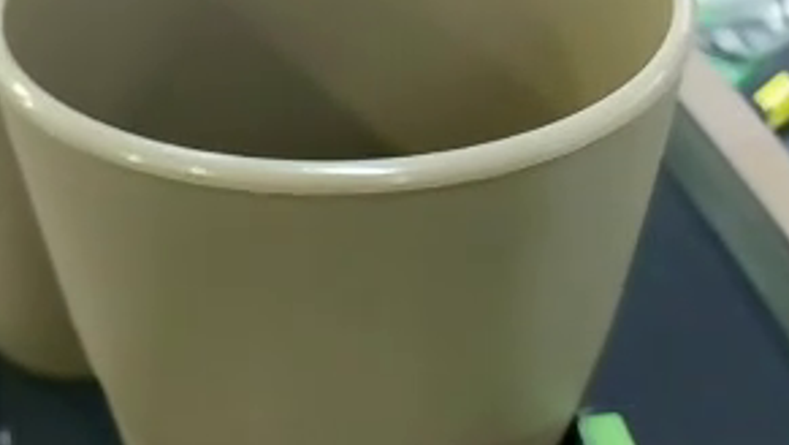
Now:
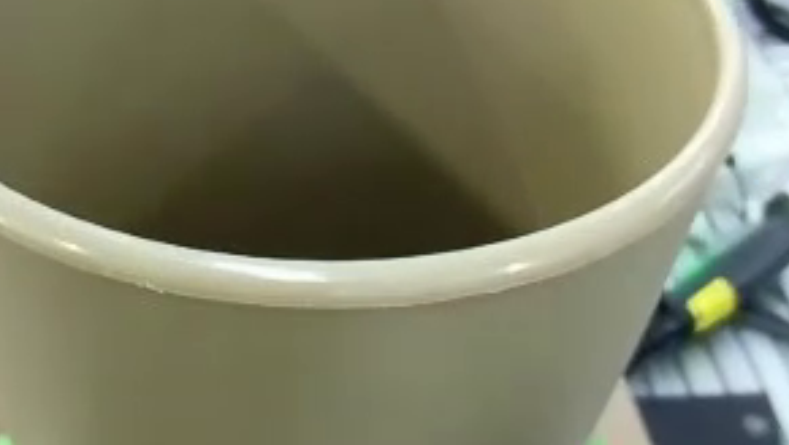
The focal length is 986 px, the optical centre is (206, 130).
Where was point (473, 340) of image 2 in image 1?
on the gripper
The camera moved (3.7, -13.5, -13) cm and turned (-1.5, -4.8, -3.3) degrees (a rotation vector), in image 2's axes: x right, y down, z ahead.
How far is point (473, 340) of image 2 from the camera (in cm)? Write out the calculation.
Same point in image 1: it moves with the camera, so can't triangulate
Depth by eye ~ 6.2 cm
